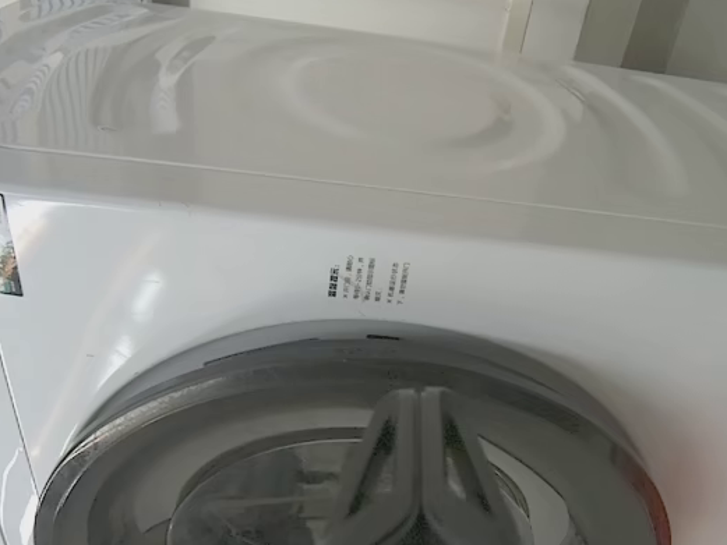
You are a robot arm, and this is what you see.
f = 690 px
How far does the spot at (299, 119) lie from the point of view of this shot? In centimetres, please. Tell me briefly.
Around 51.7 cm.

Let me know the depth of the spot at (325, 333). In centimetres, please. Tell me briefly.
Roughly 41.6 cm.

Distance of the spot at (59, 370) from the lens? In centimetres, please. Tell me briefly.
45.4 cm.

